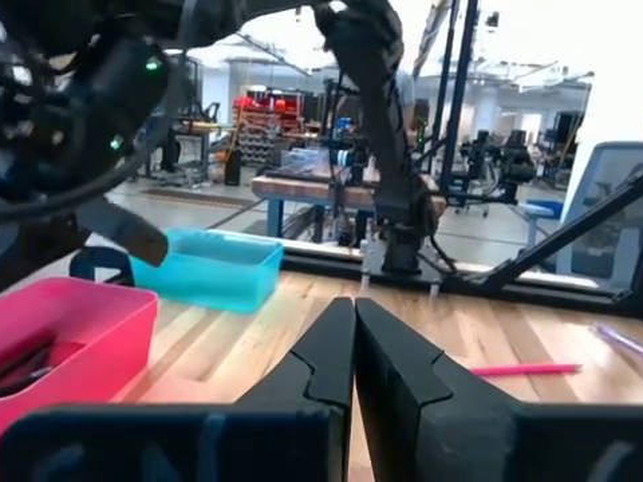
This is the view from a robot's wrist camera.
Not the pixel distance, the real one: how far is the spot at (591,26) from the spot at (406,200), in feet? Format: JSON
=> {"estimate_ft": 14.5}
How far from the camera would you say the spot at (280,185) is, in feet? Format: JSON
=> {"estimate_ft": 5.7}
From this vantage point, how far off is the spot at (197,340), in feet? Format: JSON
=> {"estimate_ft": 1.6}
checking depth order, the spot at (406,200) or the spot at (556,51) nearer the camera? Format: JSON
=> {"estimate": "spot at (406,200)"}
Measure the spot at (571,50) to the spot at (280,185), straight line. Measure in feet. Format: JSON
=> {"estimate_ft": 12.3}
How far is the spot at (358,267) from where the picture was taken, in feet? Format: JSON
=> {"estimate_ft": 2.3}
